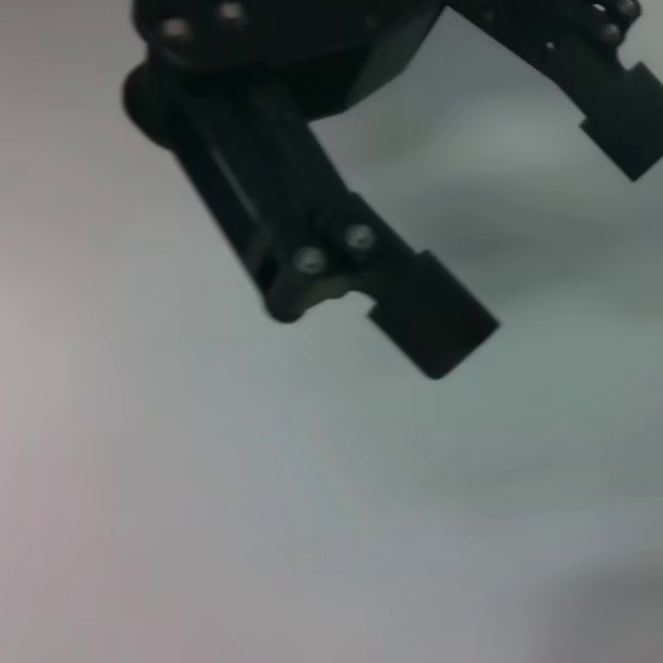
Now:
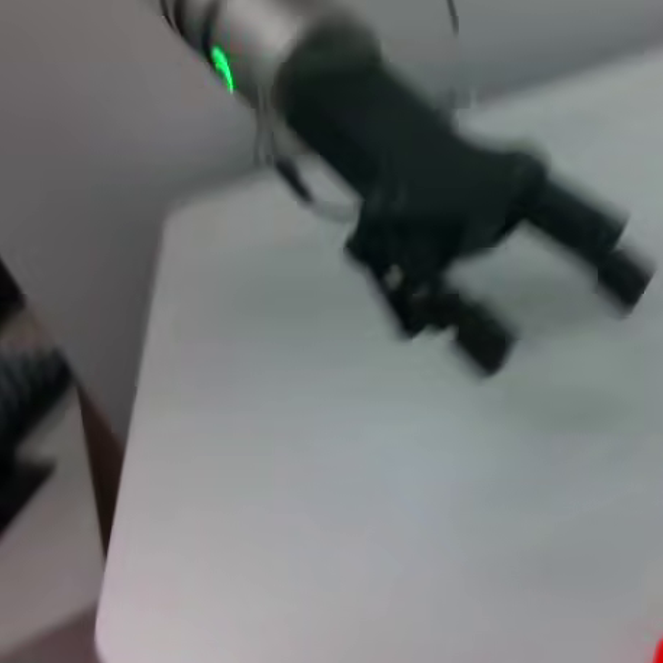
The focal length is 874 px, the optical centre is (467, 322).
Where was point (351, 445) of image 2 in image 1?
[157, 311]
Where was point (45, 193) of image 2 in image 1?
out of view
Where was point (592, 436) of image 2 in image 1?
[552, 339]
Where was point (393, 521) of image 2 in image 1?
[227, 463]
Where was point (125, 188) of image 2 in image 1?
out of view
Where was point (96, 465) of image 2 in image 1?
out of view
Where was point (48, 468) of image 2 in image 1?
out of view
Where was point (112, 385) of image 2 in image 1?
out of view
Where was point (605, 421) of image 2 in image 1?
[573, 315]
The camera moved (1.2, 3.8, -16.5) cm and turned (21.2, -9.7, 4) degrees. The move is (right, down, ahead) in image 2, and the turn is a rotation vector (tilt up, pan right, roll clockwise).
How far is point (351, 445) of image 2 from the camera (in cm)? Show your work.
Match in image 1: (157, 311)
Lens distortion: small
Corrected for the turn = (157, 311) rotated by (-21.2, 9.7, -4) degrees = (313, 659)
Parallax in y = 659 - 445 = 214 px
Pixels from centre = 659 - 322 = 337 px
Depth = (focal length × move down - pixels from centre × move ahead) / parallax = (874 × 3.8 - 337 × (-16.5)) / 214 = (3321.2 - (-5560.5)) / 214 = 8881.7 / 214 = 41.5 cm
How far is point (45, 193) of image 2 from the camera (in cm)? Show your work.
Match in image 1: out of view, so can't triangulate
Depth ≈ 69.0 cm
